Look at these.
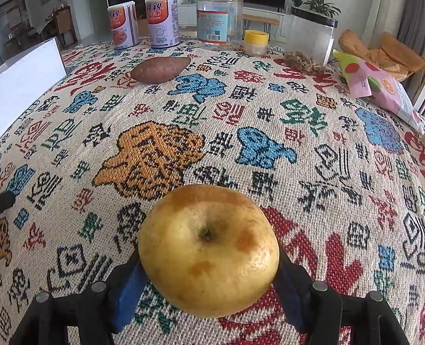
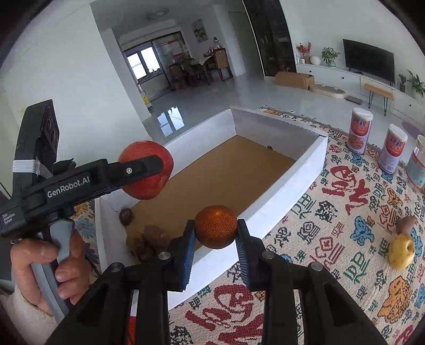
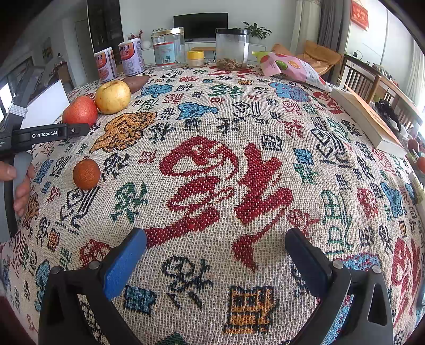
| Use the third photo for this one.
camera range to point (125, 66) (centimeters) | 33 |
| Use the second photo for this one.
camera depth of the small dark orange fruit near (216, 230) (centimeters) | 11 |
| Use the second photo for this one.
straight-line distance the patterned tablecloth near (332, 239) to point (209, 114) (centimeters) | 219 |
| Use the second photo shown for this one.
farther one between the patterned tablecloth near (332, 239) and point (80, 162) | point (80, 162) |
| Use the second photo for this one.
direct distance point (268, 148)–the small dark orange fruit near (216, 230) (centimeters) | 37 |
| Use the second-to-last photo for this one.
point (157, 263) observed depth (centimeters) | 7 |
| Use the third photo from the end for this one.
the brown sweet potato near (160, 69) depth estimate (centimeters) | 24 |
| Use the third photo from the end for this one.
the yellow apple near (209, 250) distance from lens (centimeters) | 8 |
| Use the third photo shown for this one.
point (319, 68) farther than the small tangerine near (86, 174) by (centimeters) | 97 |
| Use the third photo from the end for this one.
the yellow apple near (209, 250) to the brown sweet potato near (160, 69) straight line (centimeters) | 24 |
